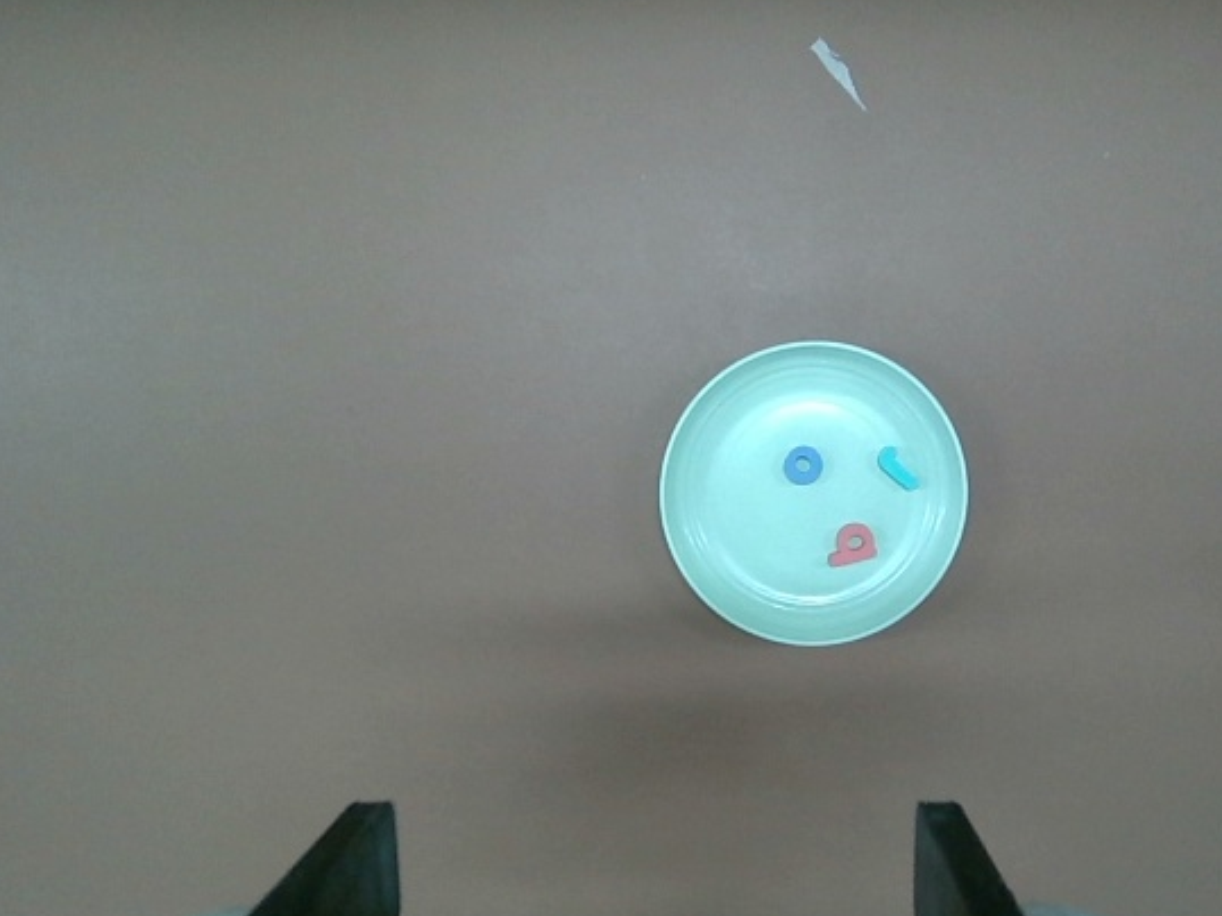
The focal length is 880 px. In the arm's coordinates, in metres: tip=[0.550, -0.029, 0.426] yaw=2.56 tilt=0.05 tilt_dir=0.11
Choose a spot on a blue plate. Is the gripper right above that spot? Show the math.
Blue plate: at (815, 484)
Spot straight below the gripper: (725, 504)
Offset right in the image ≈ 0.059 m
Offset up in the image ≈ 0.012 m
Image right, in the arm's axes = (cos(yaw), sin(yaw)) = (cos(2.56), sin(2.56)) = (-0.836, 0.549)
Image up, in the arm's axes = (-sin(yaw), cos(yaw)) = (-0.549, -0.836)
Move = offset right · image right + offset up · image up = 0.059 · (-0.836, 0.549) + 0.012 · (-0.549, -0.836) = (-0.056, 0.022) m
Target = tip + move = (0.550, -0.029) + (-0.056, 0.022) = (0.494, -0.007) m
Length of the move = √((-0.056)² + 0.022²) = 0.060 m
Lined up (within 0.02 m)? 0.060 ≥ 0.02, so no
